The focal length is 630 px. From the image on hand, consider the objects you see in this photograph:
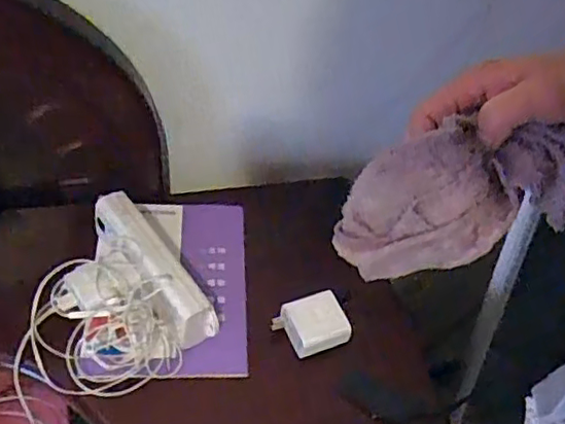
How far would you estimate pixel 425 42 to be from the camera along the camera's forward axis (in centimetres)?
74.4

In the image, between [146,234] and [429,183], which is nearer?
[429,183]

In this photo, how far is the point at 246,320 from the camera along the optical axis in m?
0.654

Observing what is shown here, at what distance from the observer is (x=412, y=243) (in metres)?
0.379

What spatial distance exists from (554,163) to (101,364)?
419 mm

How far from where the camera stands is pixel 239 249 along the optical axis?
698 mm

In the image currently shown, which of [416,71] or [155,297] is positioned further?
[416,71]

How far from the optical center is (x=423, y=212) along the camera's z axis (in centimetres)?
36.6

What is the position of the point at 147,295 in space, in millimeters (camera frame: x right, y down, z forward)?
(-123, 77, 583)

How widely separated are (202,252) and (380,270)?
1.066 ft

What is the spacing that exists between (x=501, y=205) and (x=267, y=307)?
331 millimetres

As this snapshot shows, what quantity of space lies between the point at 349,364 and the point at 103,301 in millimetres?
250

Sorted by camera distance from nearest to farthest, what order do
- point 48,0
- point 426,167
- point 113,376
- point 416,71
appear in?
1. point 426,167
2. point 48,0
3. point 113,376
4. point 416,71

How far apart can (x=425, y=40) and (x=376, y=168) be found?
0.419 m

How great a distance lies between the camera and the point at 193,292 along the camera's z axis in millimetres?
592

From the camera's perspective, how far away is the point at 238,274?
2.235ft

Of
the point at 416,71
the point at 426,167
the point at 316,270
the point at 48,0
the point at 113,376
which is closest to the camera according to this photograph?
the point at 426,167

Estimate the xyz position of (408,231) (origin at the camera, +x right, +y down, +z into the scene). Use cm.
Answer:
(7.5, 1.1, 37.6)

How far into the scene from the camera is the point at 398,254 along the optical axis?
0.386m

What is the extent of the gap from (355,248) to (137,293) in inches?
10.38

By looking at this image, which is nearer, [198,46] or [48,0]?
[48,0]

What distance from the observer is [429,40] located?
0.739 metres

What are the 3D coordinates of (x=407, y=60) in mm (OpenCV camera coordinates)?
(147, -179, 741)
